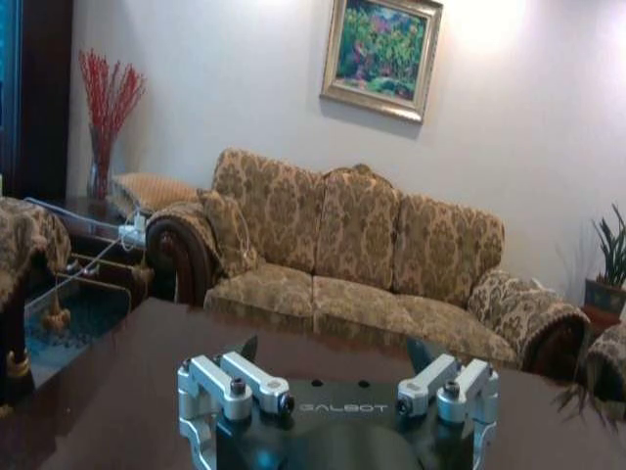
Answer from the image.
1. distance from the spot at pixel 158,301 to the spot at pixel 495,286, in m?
1.94
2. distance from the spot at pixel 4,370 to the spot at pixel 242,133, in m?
1.70
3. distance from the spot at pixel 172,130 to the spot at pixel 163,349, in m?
1.84
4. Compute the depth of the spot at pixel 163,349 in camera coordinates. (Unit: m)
0.87
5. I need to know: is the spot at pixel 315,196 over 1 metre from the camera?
Yes.
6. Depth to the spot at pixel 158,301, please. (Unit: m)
1.14
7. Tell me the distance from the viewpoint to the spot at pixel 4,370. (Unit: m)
1.04
